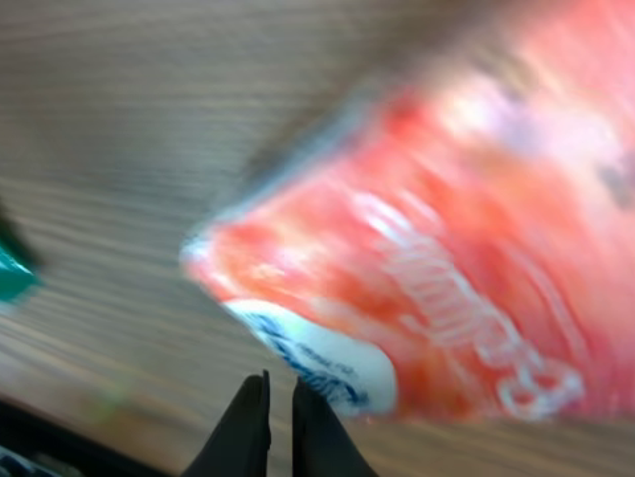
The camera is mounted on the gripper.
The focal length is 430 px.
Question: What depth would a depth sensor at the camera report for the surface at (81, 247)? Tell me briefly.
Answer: Close to 13.1 cm.

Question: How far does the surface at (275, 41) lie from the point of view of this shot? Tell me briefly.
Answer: 7.0 cm or so.

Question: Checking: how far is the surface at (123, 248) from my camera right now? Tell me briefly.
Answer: Close to 12.3 cm.

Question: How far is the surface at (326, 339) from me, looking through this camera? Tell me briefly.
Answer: Estimated at 8.3 cm.

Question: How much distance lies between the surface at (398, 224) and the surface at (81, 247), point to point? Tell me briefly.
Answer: 10.7 cm or so.

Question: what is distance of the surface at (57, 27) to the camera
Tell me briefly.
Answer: Close to 8.2 cm.

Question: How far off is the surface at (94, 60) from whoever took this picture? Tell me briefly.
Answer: Its depth is about 8.4 cm.

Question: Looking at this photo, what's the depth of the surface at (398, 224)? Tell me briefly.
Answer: The camera is 7.2 cm from the surface at (398, 224).

